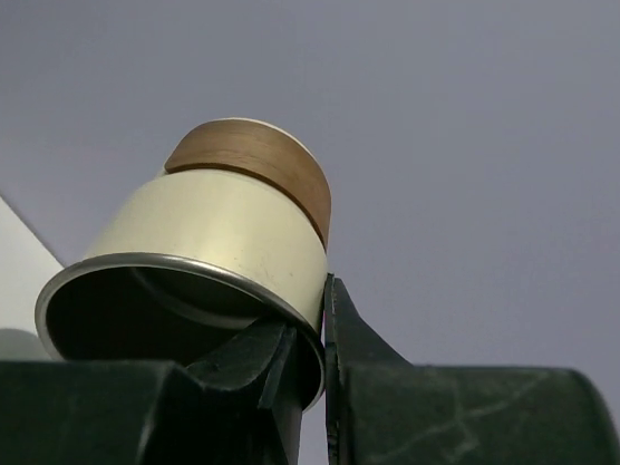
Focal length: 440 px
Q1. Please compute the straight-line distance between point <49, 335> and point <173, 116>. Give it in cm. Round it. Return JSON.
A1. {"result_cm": 39}

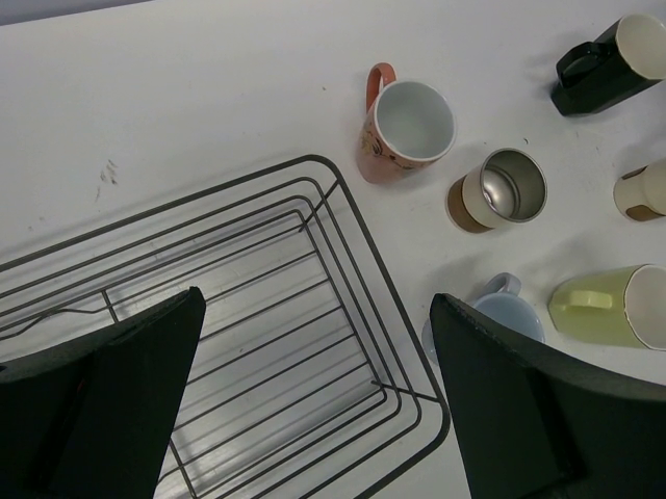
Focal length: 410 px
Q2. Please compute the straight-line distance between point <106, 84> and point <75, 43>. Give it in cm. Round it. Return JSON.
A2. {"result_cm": 5}

